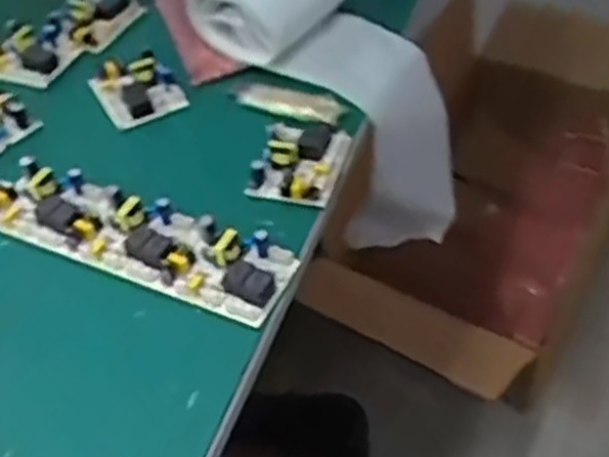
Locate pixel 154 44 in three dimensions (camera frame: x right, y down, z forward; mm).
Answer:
(-147, -180, 800)

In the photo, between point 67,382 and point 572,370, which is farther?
point 572,370

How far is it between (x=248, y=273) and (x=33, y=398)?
0.519ft

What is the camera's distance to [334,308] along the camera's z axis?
1231 mm

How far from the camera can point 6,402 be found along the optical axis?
523 mm

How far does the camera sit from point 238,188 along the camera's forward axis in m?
0.636

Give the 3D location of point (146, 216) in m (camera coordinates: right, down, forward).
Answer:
(-0.117, -0.009, 0.612)

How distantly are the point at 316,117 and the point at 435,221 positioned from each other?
293 millimetres

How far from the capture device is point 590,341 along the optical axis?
1283 mm

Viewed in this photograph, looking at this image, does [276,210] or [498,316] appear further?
[498,316]

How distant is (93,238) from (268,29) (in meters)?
0.253

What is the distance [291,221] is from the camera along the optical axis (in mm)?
619

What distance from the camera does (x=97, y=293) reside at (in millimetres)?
582

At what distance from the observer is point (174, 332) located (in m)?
0.551

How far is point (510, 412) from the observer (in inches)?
53.50

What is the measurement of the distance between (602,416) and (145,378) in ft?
3.283

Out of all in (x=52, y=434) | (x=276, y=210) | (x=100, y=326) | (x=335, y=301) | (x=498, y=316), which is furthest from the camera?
(x=498, y=316)

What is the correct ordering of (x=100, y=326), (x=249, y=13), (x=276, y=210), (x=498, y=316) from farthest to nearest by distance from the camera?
(x=498, y=316) > (x=249, y=13) > (x=276, y=210) > (x=100, y=326)

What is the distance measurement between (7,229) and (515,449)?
101.0cm

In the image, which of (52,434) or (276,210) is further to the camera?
(276,210)

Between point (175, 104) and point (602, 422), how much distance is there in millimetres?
944

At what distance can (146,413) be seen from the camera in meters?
0.514

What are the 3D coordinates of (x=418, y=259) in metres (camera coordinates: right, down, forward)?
(0.216, 0.059, 1.561)
